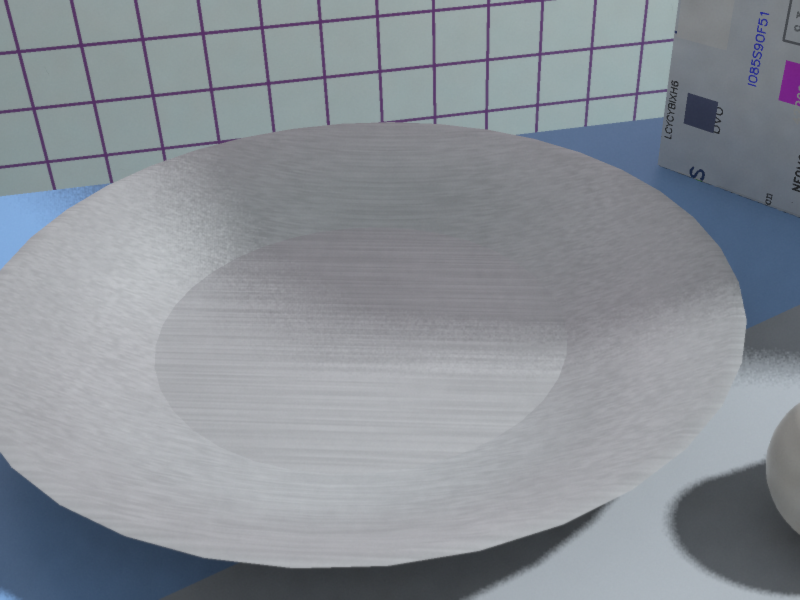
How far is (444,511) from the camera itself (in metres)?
0.200

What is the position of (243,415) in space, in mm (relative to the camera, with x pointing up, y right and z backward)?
(-29, -39, -244)

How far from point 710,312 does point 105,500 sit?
0.495ft

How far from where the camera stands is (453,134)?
33.6cm

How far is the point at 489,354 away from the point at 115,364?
0.098m

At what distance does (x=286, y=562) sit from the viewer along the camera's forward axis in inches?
7.15

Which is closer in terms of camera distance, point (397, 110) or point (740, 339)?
point (740, 339)

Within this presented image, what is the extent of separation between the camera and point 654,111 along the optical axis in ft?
2.051

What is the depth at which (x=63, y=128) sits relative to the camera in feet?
1.815

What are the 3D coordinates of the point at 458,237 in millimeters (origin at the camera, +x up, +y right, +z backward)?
(20, 19, -312)

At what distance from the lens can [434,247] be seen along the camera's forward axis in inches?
12.10

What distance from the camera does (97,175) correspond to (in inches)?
22.54

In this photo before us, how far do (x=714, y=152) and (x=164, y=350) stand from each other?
19.9 cm

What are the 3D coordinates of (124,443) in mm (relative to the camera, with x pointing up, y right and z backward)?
(-33, -64, -226)

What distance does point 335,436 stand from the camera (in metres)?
0.236

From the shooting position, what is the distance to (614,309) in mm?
267

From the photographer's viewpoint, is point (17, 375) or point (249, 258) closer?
point (17, 375)

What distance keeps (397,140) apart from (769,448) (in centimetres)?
17.6

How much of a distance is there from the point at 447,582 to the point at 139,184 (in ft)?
0.567

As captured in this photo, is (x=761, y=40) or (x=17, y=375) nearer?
(x=17, y=375)

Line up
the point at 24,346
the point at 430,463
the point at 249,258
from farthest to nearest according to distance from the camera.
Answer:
1. the point at 249,258
2. the point at 24,346
3. the point at 430,463

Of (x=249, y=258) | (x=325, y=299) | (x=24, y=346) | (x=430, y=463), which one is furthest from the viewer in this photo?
(x=249, y=258)

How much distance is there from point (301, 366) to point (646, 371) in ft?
0.291
